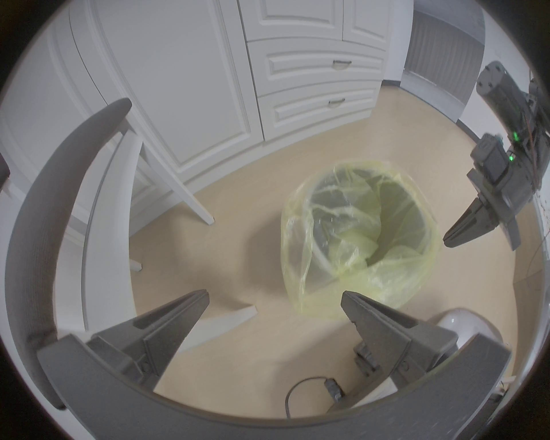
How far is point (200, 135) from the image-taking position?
41.2 centimetres

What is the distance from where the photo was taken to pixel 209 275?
431 mm

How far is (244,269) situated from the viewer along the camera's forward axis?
43.0 cm

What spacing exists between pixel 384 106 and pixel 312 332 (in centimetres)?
157.8

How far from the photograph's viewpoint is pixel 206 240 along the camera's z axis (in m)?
0.487

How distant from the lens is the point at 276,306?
1.213ft

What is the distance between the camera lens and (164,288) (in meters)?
0.418

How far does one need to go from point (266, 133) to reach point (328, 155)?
28.8 cm

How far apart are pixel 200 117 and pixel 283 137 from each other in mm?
365

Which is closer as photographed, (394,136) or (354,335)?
(354,335)

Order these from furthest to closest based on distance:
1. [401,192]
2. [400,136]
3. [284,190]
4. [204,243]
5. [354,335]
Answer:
1. [400,136]
2. [284,190]
3. [204,243]
4. [354,335]
5. [401,192]

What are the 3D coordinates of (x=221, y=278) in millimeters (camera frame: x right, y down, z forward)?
(-165, 177, 424)

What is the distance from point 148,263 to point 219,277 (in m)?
0.329

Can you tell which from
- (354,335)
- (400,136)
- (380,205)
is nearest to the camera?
(380,205)

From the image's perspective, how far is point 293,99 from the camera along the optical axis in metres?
0.466

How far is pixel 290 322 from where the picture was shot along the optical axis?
346 mm

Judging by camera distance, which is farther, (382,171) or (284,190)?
(284,190)

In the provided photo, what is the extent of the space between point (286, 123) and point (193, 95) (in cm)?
36.3

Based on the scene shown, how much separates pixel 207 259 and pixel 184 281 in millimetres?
112

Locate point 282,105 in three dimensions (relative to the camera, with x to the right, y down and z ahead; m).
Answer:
(0.030, -0.428, 0.471)

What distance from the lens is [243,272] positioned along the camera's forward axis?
0.425 metres

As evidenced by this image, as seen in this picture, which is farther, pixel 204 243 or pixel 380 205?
pixel 204 243

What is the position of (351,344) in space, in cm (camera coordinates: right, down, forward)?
(20.3, 32.9, 29.4)
